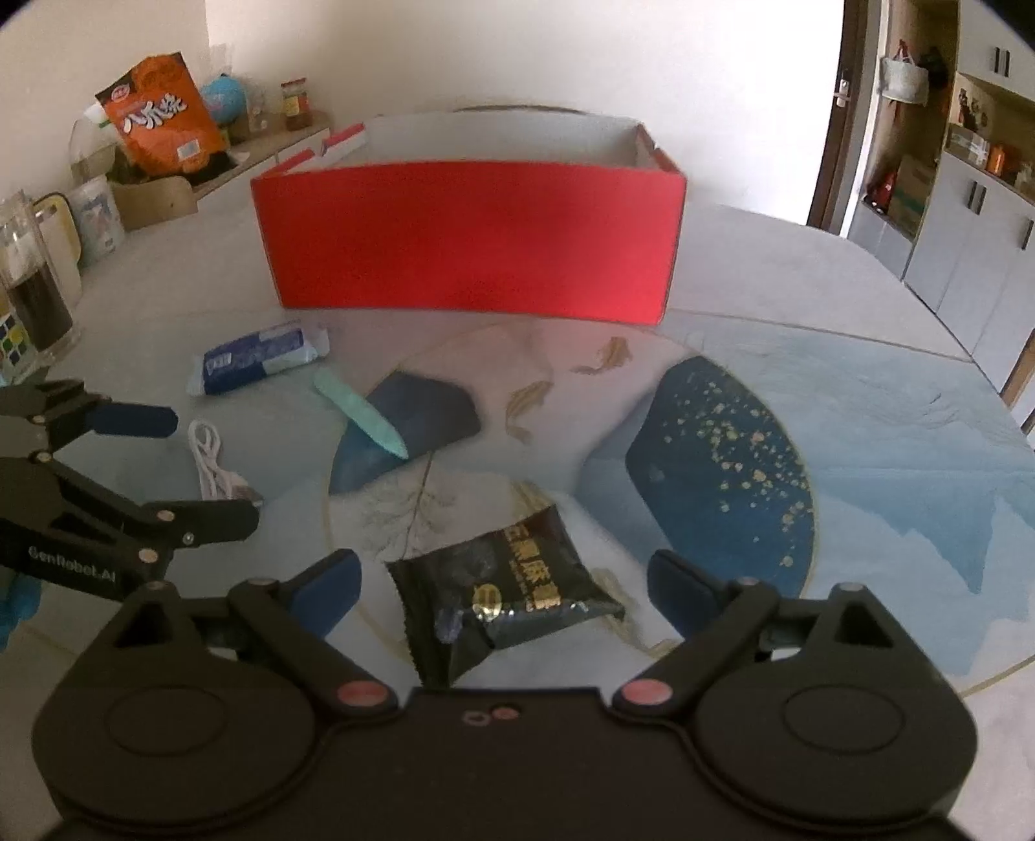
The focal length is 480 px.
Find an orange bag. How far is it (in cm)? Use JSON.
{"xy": [162, 116], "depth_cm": 47.2}
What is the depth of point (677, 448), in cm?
23.4
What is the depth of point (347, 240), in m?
0.29
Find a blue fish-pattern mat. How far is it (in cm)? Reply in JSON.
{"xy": [719, 446], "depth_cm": 23.6}
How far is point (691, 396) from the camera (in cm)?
26.2
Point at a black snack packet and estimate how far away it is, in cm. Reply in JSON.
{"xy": [505, 592], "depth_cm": 15.0}
